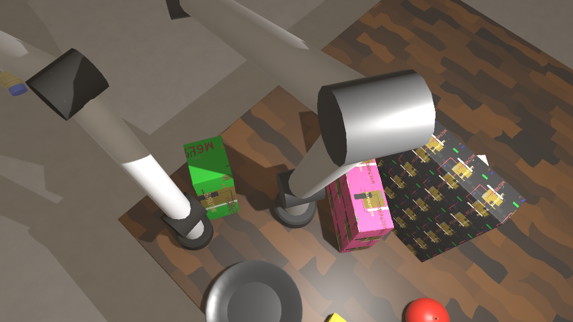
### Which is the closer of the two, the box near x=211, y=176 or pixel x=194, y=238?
the box near x=211, y=176

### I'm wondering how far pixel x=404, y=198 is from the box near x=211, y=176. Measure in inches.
13.3 in

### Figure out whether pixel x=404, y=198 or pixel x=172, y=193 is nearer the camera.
pixel x=172, y=193

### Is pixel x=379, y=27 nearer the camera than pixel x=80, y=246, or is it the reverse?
pixel x=379, y=27

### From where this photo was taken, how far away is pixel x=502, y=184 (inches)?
20.7 in

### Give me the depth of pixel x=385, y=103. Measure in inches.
10.7 in

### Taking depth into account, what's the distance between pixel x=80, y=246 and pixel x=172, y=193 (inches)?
39.0 in

